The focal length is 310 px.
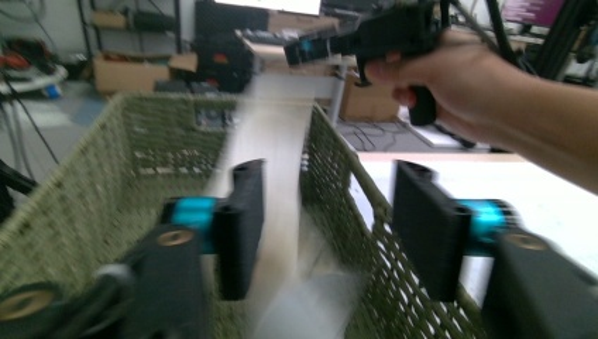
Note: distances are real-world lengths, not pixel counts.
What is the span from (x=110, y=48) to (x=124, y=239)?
320.1cm

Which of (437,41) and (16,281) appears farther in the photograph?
(437,41)

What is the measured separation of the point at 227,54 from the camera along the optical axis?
8.726ft

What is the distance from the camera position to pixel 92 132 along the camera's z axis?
0.288 m

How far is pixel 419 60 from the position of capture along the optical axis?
23.8cm

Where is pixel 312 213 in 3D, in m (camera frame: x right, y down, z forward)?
(0.017, 0.059, 0.409)

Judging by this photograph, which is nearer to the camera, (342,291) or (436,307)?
(436,307)

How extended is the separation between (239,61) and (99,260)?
2.640 m

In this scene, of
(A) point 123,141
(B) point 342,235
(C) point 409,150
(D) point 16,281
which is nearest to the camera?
(D) point 16,281

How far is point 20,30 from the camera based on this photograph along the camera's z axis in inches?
98.68

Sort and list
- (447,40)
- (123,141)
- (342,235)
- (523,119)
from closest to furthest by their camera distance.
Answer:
(523,119) < (447,40) < (342,235) < (123,141)

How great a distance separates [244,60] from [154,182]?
2486 millimetres

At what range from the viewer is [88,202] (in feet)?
0.889

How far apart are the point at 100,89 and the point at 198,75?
79.8cm

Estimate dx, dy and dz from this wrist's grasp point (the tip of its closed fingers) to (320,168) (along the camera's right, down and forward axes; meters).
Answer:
(0.020, -0.009, 0.303)

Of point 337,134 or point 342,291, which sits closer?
point 342,291

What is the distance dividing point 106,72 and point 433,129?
2643 millimetres

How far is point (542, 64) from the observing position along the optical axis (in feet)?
4.309

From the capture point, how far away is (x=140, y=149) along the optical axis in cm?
41.4

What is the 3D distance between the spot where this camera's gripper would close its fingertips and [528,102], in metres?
0.174

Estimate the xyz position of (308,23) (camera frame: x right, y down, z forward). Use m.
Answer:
(0.071, -1.167, 2.435)

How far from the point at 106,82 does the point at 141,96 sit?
2310 millimetres

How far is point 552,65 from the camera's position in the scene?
129.3cm

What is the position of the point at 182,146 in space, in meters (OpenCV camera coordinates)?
(-0.163, -0.033, 0.428)

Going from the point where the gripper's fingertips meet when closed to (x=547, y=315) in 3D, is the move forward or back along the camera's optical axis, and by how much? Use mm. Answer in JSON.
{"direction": "back", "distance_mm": 61}

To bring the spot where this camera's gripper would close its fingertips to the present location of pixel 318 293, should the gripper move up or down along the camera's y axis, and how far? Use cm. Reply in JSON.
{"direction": "down", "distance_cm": 11.2}

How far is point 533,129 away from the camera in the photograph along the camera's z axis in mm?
201
